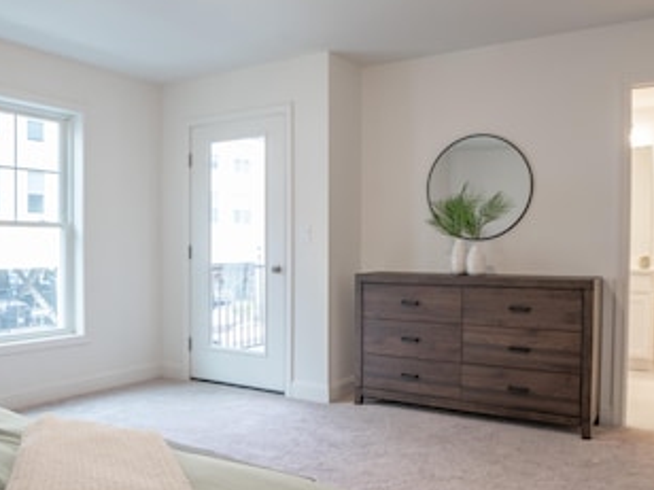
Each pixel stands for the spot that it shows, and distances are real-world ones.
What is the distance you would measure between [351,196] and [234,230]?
92cm

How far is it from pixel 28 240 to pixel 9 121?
820mm

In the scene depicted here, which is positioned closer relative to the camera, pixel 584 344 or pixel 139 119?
pixel 584 344

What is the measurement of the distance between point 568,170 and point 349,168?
144cm

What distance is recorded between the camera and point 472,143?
14.3 feet

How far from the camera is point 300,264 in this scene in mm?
4434

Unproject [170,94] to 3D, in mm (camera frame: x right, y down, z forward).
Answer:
(-1295, -1236, 5005)

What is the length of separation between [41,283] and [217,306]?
51.7 inches

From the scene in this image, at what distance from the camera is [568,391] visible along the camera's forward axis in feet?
11.8

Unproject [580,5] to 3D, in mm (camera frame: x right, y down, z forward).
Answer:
(1364, -1309, 3572)

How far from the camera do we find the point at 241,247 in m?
4.70

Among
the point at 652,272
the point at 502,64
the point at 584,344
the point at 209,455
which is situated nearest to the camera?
the point at 209,455

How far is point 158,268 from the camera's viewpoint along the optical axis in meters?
5.07

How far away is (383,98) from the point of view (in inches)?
184

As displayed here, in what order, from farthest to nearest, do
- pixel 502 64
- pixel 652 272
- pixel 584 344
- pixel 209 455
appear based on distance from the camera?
pixel 652 272 → pixel 502 64 → pixel 584 344 → pixel 209 455

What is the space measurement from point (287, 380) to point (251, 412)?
562 mm

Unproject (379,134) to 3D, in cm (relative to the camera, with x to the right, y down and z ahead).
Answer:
(36, -82, 468)

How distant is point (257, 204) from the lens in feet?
15.1

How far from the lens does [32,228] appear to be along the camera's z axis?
4178 mm

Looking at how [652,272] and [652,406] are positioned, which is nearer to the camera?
[652,406]

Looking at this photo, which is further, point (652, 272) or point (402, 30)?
point (652, 272)

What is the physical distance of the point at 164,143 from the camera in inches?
199

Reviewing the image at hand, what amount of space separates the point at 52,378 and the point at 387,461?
244 centimetres
